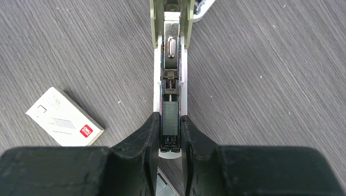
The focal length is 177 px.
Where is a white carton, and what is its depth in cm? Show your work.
Position in the image: (63, 118)
Edges: (51, 136), (79, 106)
Span in pixels = √((79 − 51)² + (136 − 106)²) = 41 px
Real span ≈ 3.2 cm
Depth = focal length × real span / span in pixels = 177 × 3.2 / 41 = 13.8 cm
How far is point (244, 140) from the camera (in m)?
0.166
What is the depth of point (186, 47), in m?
0.135
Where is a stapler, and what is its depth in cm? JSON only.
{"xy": [170, 53], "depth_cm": 13.1}
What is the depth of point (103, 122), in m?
0.161
